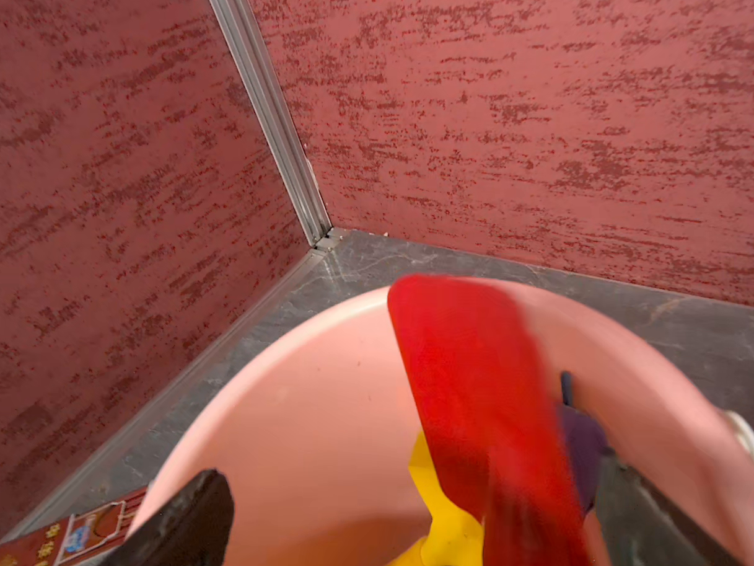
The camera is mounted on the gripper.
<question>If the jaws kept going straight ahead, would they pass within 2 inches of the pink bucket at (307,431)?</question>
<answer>No</answer>
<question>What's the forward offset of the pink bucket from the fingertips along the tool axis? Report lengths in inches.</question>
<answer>4 inches</answer>
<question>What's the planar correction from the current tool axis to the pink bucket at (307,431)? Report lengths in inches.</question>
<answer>Left 2 inches, down 4 inches</answer>
